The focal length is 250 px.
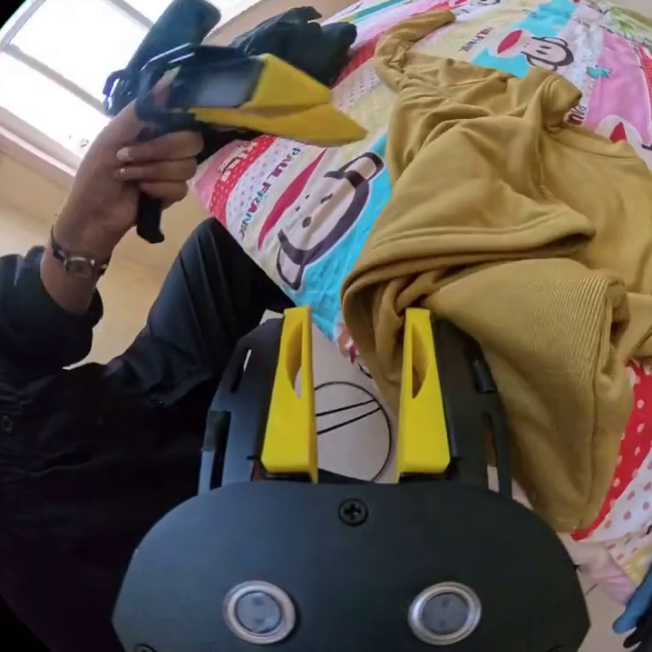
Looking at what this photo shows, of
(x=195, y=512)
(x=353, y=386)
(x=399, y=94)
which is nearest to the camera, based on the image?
(x=195, y=512)

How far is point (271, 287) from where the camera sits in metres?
0.490

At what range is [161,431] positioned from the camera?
0.928 feet

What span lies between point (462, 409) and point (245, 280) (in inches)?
17.83

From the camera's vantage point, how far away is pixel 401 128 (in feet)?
0.785

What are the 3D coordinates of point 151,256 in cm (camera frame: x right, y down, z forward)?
(-106.5, -40.4, 132.7)

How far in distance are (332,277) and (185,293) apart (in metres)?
0.307

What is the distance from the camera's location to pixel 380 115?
0.285m

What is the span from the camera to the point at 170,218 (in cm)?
119.8

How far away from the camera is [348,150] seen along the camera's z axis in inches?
11.48

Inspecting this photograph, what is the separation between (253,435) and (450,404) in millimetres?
59

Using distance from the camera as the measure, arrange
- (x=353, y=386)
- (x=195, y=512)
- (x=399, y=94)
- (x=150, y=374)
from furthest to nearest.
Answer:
(x=353, y=386) > (x=150, y=374) > (x=399, y=94) > (x=195, y=512)

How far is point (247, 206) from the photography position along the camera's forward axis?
0.373 metres

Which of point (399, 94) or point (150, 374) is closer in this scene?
point (399, 94)

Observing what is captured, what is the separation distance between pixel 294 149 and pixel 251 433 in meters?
0.413

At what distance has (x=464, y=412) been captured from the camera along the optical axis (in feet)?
0.223

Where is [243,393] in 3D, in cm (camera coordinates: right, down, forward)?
(-2.7, 2.2, 8.1)

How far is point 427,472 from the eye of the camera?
0.190ft

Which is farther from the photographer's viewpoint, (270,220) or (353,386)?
(353,386)

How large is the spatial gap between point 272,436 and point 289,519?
26 millimetres

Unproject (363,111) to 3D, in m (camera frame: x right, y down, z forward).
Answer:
(0.049, -0.329, 0.305)

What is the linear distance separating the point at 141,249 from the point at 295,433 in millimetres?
1701

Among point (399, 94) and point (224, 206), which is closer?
point (399, 94)
